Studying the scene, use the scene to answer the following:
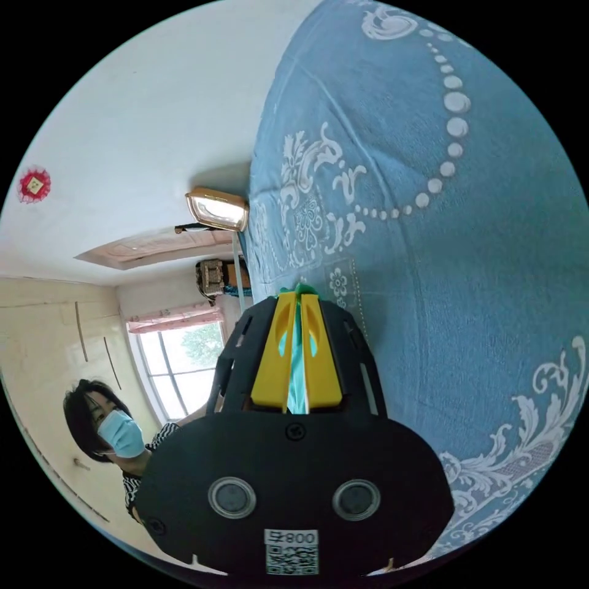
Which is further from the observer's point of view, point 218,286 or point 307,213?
point 218,286

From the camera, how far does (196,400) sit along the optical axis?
3349 millimetres

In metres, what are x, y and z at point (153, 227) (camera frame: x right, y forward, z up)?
(-1.140, 1.008, 0.561)

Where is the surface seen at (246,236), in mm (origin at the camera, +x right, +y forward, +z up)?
(-343, 1099, 420)

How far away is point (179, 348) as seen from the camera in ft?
10.37

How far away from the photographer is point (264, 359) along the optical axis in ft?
0.24

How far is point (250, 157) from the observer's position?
61.3 cm

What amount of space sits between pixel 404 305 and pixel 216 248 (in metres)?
2.50

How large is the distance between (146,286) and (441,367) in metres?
4.01

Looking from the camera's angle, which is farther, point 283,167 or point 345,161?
point 283,167

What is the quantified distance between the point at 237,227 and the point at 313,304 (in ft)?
4.12

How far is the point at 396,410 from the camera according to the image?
0.14 meters

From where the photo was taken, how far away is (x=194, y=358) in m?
3.31

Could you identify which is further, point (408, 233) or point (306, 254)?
point (306, 254)

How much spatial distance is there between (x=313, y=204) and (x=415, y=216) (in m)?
0.18

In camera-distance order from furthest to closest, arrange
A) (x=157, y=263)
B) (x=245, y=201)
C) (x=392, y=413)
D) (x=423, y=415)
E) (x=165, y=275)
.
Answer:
(x=165, y=275) > (x=157, y=263) > (x=245, y=201) > (x=392, y=413) > (x=423, y=415)

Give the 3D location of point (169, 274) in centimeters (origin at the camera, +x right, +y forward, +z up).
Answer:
(-243.2, 272.6, 44.9)

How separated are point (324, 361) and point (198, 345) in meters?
4.02

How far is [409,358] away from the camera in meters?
0.12

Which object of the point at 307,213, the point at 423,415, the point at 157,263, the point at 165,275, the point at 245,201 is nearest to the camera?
the point at 423,415

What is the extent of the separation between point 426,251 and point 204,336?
3.93 metres

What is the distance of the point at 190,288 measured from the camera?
116.97 inches

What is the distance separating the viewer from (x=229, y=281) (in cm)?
262.8
